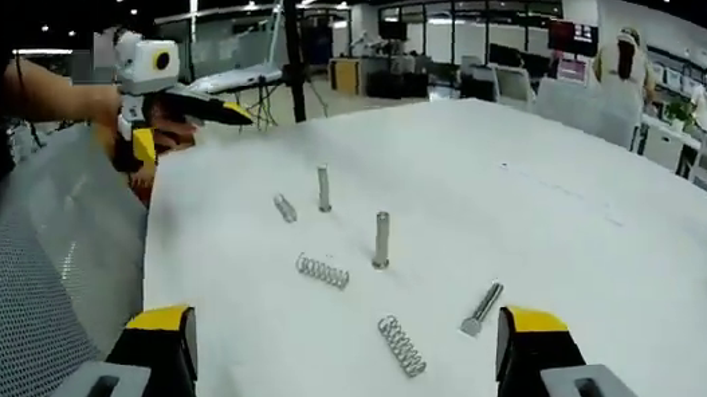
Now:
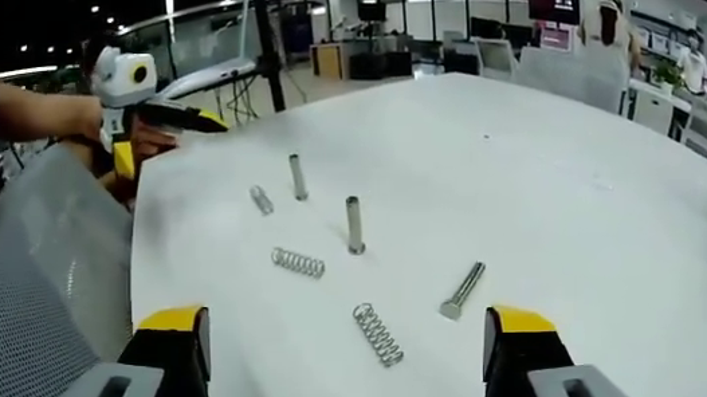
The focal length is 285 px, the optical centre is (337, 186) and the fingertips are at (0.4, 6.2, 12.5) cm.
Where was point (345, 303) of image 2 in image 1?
[369, 315]
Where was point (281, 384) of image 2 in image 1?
[303, 391]
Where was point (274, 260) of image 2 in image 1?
[298, 268]
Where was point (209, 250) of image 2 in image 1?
[230, 253]
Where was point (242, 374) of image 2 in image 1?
[260, 379]
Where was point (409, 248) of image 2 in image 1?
[431, 265]
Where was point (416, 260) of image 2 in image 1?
[437, 277]
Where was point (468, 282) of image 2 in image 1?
[486, 301]
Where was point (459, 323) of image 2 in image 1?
[478, 339]
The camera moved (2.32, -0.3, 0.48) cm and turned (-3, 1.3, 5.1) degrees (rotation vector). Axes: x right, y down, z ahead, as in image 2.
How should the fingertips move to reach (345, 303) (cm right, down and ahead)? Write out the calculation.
Match in image 1: (369, 315)
Lens distortion: too large to triangulate
Estimated depth: about 21.6 cm
Right of the camera: about 0.6 cm
Down from the camera: about 9.4 cm
Offset = (right, down, depth) - fingertips = (0.6, 9.4, 21.6) - (0.4, 6.2, 12.5) = (0.2, 3.2, 9.1) cm
Between the fingers? no
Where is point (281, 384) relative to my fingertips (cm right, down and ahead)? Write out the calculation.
Match in image 1: (303, 391)
Lens distortion: too large to triangulate
Estimated depth: about 15.7 cm
Right of the camera: about -3.9 cm
Down from the camera: about 13.5 cm
Offset = (right, down, depth) - fingertips = (-3.9, 13.5, 15.7) - (0.4, 6.2, 12.5) = (-4.3, 7.3, 3.2) cm
Between the fingers? no
